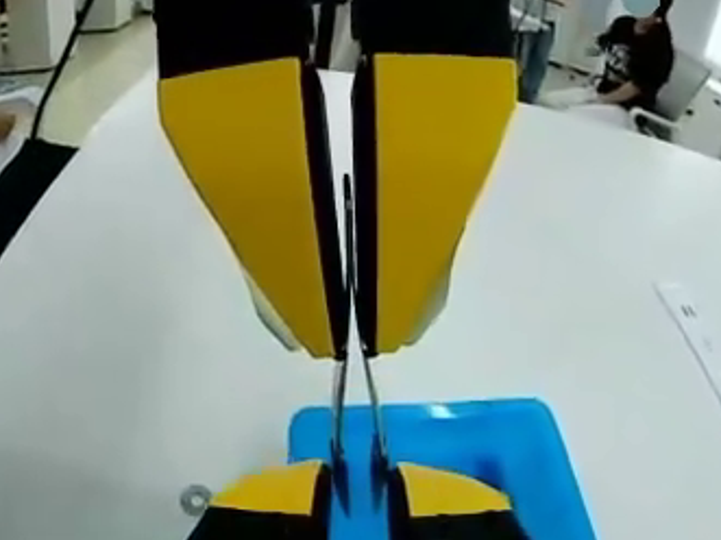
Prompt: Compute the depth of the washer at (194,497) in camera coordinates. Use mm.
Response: 193 millimetres

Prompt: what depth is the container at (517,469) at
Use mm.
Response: 209 millimetres

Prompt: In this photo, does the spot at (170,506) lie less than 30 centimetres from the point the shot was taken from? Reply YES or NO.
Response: YES

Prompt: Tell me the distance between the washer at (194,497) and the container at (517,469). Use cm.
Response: 16.0 centimetres

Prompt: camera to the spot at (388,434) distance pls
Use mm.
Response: 198 millimetres

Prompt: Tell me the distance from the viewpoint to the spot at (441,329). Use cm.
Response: 30.4 centimetres

